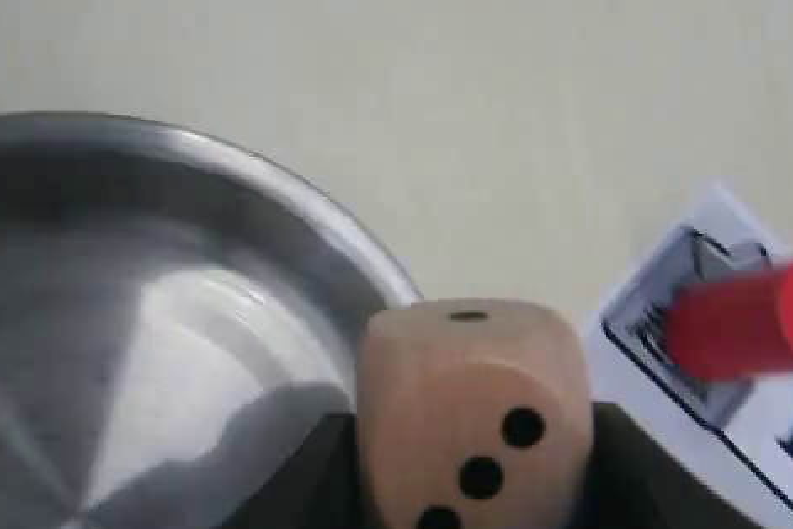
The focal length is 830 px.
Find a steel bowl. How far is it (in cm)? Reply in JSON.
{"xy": [137, 305], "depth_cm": 21.8}
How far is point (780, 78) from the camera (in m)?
0.295
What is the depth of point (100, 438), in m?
0.210
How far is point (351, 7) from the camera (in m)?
0.253
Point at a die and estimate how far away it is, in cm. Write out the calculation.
Location: (473, 384)
Edge pixels: (359, 434), (591, 434)
Apparent span = 591 - 359 = 232 px
Actual span ≈ 3.0 cm
Distance from the camera = focal length × actual span / apparent span = 830 × 3.0 / 232 = 10.7 cm
